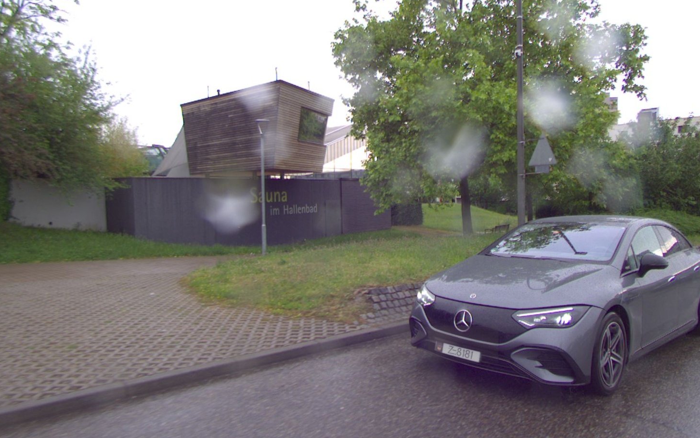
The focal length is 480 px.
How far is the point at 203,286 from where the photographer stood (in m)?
8.44

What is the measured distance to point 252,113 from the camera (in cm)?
2147

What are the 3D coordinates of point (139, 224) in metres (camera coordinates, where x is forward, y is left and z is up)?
(18.89, 8.27, -0.20)

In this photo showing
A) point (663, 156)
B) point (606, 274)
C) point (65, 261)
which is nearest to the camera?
point (606, 274)

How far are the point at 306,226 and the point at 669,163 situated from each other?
1758 centimetres

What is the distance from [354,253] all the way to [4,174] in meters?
12.5

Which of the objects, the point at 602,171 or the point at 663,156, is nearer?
the point at 602,171

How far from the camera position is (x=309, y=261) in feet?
31.4

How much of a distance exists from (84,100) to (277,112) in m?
7.32

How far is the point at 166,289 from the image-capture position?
852cm

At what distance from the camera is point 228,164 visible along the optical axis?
22.7 m

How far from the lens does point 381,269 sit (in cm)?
809

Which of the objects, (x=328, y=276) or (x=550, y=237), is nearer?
(x=550, y=237)

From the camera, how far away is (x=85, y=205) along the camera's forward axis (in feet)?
64.4

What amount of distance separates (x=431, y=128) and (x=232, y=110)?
1023 centimetres

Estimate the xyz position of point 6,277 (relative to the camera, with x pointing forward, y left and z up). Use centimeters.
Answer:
(1005, 717, -118)

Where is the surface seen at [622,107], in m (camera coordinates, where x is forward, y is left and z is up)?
(12.53, -7.21, 2.84)

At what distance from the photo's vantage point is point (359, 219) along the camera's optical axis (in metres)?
29.9

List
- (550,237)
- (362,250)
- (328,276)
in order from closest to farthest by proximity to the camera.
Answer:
(550,237) → (328,276) → (362,250)

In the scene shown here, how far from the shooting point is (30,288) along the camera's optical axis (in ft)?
28.2

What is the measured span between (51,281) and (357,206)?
21159 millimetres

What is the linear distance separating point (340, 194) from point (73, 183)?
14397mm

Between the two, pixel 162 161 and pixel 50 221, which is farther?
pixel 162 161
